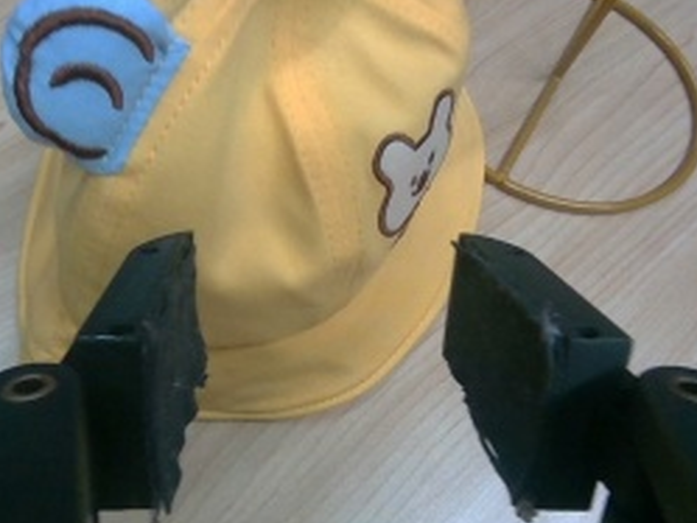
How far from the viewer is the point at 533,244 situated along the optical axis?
286 millimetres

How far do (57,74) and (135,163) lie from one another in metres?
0.029

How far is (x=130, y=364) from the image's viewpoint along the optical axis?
7.2 cm

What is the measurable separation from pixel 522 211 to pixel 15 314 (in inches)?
8.84

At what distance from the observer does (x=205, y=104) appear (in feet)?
0.498

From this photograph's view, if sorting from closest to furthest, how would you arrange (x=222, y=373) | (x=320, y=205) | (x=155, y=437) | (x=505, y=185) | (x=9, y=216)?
(x=155, y=437)
(x=320, y=205)
(x=222, y=373)
(x=9, y=216)
(x=505, y=185)

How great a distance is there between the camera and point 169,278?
0.291 ft

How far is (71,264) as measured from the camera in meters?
0.166

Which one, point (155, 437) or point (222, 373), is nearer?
point (155, 437)

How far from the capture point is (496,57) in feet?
1.095

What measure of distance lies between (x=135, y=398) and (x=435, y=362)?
19.0cm

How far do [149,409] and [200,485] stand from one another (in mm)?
153

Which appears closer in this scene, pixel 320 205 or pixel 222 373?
pixel 320 205

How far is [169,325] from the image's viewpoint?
83 millimetres

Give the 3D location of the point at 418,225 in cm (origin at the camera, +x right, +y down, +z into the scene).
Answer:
(2.7, -1.5, 25.1)

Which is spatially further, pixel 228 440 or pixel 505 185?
pixel 505 185

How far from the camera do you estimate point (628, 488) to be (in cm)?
7.4

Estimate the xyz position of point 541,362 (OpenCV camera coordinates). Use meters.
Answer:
(0.024, 0.013, 0.080)

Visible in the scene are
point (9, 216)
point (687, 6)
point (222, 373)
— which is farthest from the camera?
point (687, 6)

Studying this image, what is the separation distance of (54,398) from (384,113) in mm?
135

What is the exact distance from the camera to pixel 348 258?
0.607 feet

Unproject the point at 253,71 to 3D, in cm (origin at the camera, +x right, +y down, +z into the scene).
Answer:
(-2.6, -5.1, 16.2)

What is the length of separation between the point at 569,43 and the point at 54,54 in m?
0.297
